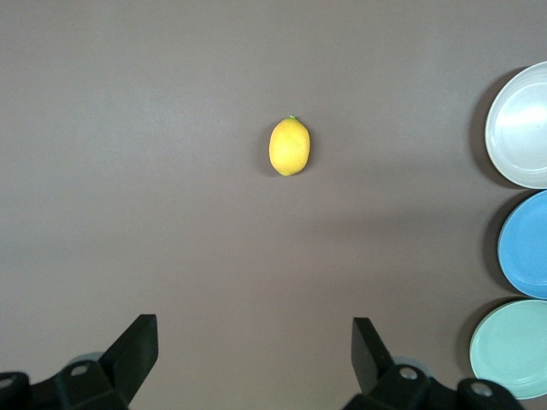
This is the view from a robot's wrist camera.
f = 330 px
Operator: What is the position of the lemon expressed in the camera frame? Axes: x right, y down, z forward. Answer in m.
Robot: (0.020, -0.100, 0.495)
